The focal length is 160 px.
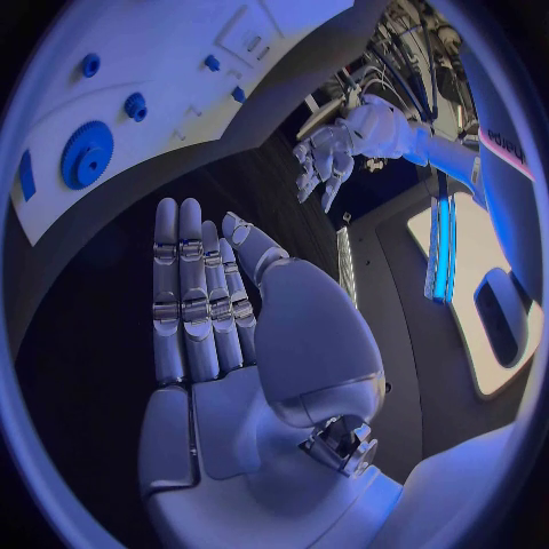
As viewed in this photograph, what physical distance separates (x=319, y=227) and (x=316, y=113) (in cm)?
117.6

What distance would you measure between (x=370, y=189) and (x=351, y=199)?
1.286ft

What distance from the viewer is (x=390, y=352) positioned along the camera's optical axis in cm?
111.4

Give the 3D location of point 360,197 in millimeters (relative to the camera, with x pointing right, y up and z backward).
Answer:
(1716, 1173, -2486)

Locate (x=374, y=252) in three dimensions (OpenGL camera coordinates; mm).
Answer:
(1526, 262, -1944)

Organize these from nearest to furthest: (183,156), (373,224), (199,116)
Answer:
(199,116) < (183,156) < (373,224)

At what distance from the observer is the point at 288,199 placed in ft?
4.679

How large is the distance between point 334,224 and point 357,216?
1.608ft

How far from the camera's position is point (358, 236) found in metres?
2.409

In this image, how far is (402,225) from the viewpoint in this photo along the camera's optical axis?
70.01 inches

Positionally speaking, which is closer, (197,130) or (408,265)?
(197,130)

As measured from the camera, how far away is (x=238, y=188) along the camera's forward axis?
83.1 centimetres

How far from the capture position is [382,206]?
7.696ft

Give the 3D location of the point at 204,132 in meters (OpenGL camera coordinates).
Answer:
(-0.132, 0.229, -0.242)

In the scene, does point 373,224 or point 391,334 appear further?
point 373,224

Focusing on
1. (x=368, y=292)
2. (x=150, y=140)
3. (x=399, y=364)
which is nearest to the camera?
(x=150, y=140)

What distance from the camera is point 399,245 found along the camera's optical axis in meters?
1.661

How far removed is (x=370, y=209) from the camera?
251.8 centimetres

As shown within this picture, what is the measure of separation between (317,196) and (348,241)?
0.861 m

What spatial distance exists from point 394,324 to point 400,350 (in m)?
0.248

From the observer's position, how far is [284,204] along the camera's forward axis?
4.285 feet

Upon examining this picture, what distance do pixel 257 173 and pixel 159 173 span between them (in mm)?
977
